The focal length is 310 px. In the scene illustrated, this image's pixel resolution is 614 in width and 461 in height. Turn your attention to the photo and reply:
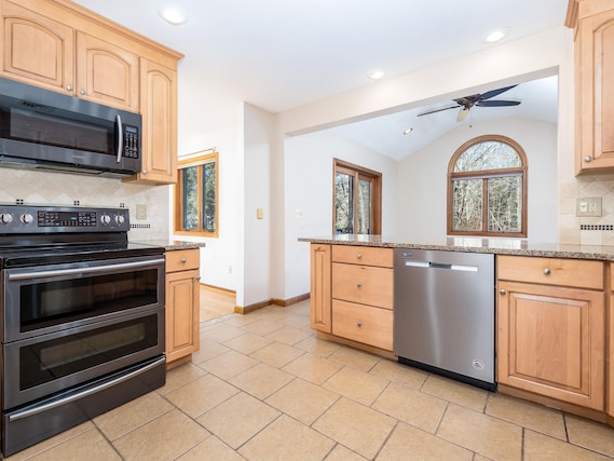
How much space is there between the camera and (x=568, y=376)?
5.59 feet

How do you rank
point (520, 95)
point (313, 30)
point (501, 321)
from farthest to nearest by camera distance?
1. point (520, 95)
2. point (313, 30)
3. point (501, 321)

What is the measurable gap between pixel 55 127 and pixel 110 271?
96 centimetres

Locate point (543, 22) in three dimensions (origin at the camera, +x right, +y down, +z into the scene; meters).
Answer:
(1.65, -1.46, 2.22)

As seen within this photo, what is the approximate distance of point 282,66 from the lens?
278 centimetres

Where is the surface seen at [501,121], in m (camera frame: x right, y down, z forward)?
(3.75, -2.11, 6.08)

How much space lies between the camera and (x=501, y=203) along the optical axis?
20.4 ft

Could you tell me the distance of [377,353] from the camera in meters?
2.47

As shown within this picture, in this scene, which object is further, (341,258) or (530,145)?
(530,145)

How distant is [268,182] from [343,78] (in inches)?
58.4

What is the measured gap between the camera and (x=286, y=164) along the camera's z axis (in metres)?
3.86

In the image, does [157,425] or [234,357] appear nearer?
[157,425]

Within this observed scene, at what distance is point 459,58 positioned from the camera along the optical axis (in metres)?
2.66

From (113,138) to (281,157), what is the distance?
2.11 metres

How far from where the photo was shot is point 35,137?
5.56 feet

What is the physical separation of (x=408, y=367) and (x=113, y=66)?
299 cm

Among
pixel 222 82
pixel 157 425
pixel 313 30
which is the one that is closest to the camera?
pixel 157 425

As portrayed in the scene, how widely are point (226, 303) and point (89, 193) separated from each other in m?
2.25

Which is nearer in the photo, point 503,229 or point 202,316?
point 202,316

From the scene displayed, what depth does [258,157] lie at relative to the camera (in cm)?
372

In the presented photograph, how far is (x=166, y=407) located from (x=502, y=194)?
6695 millimetres

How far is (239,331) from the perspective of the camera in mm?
2941

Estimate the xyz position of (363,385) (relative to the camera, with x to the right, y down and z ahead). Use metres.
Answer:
(0.36, 1.02, 2.01)
